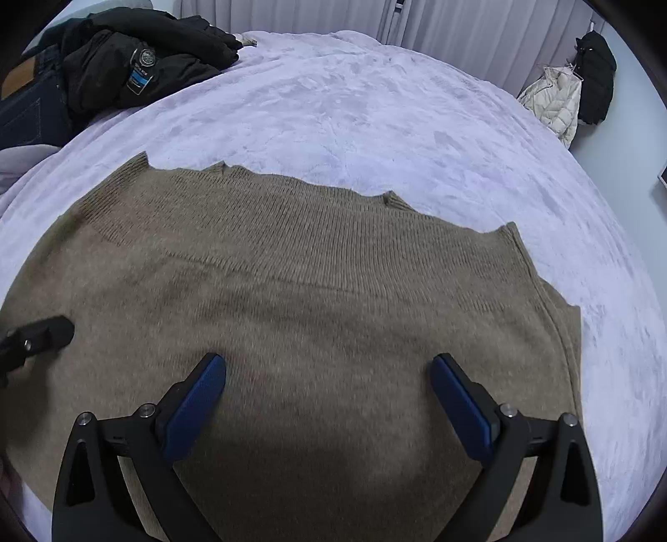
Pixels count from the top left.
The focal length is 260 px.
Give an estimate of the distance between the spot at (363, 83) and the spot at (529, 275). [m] 0.386 m
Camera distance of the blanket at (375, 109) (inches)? 10.6 in
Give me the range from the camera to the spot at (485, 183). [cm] 21.8 cm
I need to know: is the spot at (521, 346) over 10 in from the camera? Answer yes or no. No
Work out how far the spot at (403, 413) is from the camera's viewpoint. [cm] 10.3 cm
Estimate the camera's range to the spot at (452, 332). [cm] 12.2 cm
